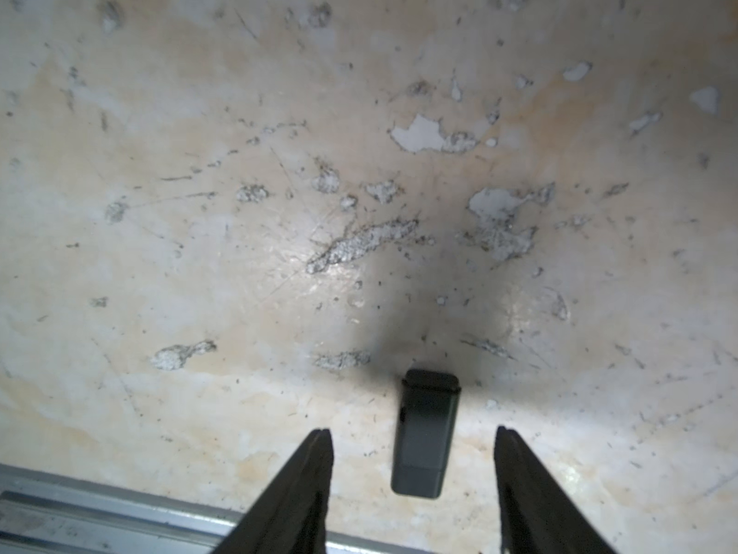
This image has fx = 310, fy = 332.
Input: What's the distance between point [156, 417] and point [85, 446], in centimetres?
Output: 4.0
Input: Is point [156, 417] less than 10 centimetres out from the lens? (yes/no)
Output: No.
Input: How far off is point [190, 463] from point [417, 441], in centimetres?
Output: 10.1
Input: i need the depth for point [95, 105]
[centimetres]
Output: 9.6
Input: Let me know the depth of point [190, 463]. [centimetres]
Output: 14.3
